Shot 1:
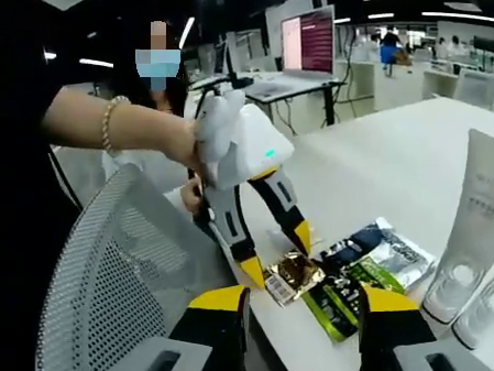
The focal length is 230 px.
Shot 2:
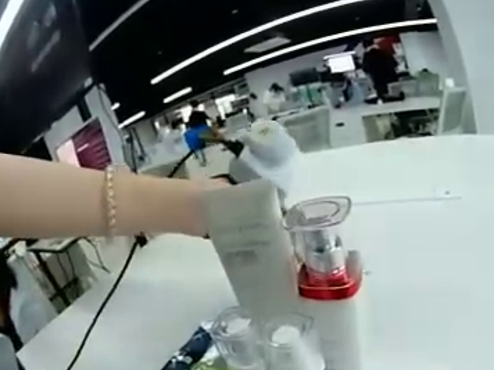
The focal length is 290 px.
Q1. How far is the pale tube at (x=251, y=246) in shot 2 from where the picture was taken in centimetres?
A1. 18.1 centimetres

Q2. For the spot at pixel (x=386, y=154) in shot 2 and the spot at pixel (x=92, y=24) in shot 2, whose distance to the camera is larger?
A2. The spot at pixel (x=92, y=24) in shot 2

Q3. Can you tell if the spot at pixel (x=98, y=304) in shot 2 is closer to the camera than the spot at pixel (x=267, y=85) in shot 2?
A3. Yes

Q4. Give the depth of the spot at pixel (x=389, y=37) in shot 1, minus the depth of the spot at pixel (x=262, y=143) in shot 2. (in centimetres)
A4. 222.9 centimetres

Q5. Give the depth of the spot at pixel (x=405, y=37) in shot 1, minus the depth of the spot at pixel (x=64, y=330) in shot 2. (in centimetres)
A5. 287.6 centimetres

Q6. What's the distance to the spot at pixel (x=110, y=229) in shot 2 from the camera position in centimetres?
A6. 25.3 centimetres

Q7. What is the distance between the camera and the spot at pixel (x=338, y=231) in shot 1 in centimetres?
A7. 30.2 centimetres

